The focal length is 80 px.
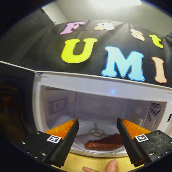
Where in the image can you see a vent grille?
(154,112)

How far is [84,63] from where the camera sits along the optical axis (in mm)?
570

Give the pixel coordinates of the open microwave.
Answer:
(110,100)

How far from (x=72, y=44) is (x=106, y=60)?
36.8 centimetres

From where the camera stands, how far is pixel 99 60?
1.820ft

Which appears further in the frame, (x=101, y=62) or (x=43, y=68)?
(x=43, y=68)

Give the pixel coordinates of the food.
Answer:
(104, 142)

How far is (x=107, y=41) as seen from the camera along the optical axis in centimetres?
58.5

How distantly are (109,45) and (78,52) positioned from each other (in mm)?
270

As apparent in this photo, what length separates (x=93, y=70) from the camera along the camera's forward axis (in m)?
0.55

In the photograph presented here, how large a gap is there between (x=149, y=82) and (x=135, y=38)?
565 millimetres

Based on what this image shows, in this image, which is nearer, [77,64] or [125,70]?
[125,70]

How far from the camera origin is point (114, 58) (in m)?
0.54

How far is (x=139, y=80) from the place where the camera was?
18.83 inches

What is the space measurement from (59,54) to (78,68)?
260 mm

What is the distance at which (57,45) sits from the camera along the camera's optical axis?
2.163 feet

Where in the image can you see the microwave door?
(7, 100)

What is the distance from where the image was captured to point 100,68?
0.54 m

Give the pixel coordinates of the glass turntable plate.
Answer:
(96,133)

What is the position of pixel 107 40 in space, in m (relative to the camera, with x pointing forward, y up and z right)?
(0.590, 0.490, 0.174)

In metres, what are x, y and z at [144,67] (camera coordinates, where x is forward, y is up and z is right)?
(0.489, 0.181, 0.460)
